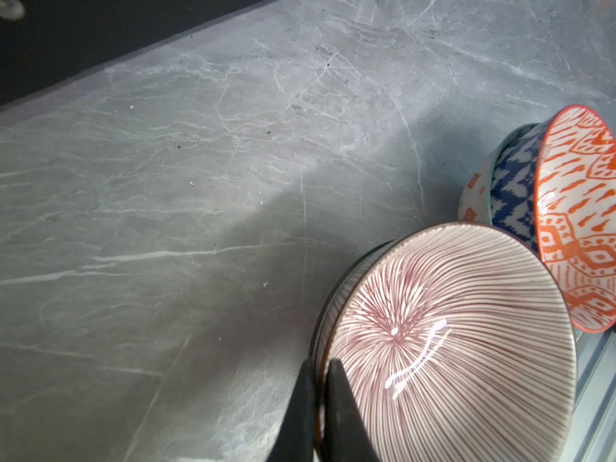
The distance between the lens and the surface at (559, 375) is 10.5 cm.
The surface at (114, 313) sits 13.9 cm from the camera.
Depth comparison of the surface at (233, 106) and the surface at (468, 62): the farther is the surface at (468, 62).
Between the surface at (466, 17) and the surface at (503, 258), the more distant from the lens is the surface at (466, 17).
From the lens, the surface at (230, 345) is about 14.9 cm away.
